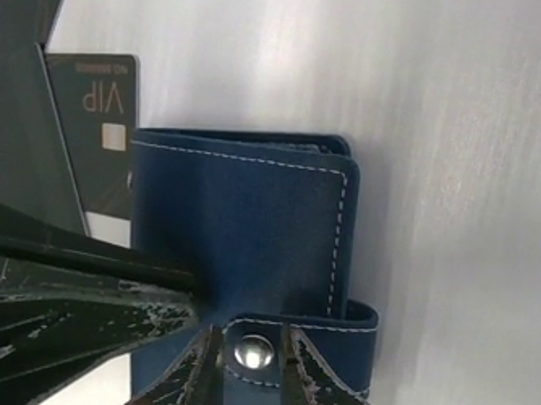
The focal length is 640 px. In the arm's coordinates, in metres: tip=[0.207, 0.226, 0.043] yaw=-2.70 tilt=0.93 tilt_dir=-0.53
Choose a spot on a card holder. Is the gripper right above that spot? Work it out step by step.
Card holder: at (255, 209)
Spot straight below the gripper: (270, 335)
Gap right in the picture ~ -0.010 m
Gap up in the picture ~ 0.030 m
Picture right, in the arm's axes = (cos(yaw), sin(yaw)) = (cos(-2.70), sin(-2.70)) = (-0.904, -0.427)
Picture up, in the arm's axes = (-sin(yaw), cos(yaw)) = (0.427, -0.904)
Move = gap right * picture right + gap up * picture up = -0.010 * (-0.904, -0.427) + 0.030 * (0.427, -0.904) = (0.022, -0.023) m
Goal = tip + move = (0.207, 0.226) + (0.022, -0.023) = (0.229, 0.203) m
Distance to move = sqrt(0.022**2 + (-0.023)**2) = 0.032 m
Lined up (within 0.02 m)? 0.032 >= 0.02, so no
